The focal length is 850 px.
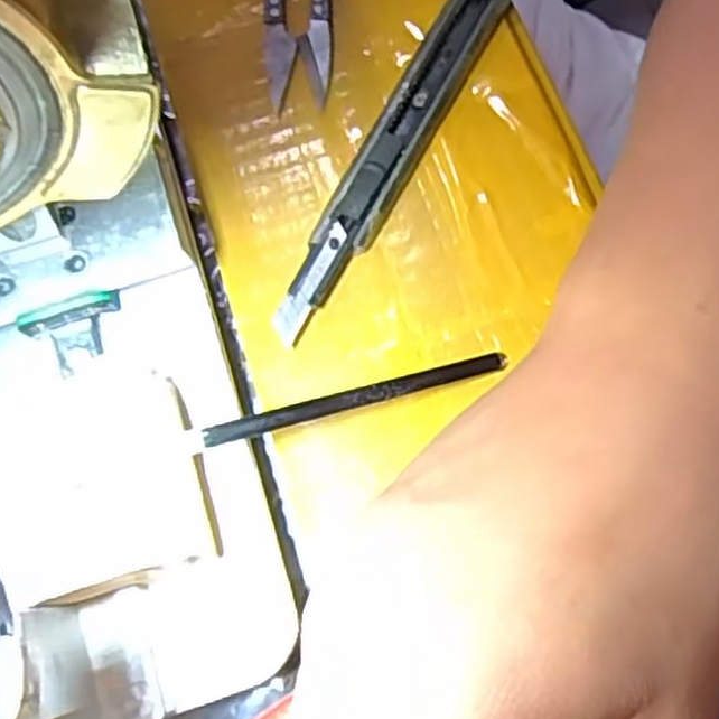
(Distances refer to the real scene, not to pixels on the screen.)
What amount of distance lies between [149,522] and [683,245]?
0.517 ft

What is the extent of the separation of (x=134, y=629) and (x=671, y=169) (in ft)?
0.594

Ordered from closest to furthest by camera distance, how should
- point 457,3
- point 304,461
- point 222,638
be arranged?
point 222,638 → point 304,461 → point 457,3

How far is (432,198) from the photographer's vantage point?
28.0 cm

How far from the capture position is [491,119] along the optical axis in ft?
0.931

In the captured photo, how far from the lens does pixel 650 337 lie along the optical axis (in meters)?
0.178

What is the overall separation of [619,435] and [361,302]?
12.0cm

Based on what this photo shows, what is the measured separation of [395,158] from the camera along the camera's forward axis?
27.1 cm

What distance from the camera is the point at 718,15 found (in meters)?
0.229

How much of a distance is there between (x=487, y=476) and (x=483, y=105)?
161 mm

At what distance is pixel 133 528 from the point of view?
23.8 cm

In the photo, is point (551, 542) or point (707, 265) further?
point (707, 265)

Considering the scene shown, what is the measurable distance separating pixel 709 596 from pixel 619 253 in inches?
3.19

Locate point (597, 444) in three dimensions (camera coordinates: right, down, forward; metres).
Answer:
(0.048, 0.017, 0.167)

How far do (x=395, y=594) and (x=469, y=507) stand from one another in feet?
0.069

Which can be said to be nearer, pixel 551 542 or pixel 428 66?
pixel 551 542

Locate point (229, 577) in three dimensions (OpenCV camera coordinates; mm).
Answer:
(-35, 59, 240)

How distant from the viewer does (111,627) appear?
0.230 m

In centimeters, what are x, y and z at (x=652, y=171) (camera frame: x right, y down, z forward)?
(7.5, -4.8, 20.7)

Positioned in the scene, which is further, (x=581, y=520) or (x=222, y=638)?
(x=222, y=638)

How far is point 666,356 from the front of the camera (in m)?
0.175

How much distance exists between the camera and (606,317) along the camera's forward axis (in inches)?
7.41

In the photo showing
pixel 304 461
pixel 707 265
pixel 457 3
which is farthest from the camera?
pixel 457 3
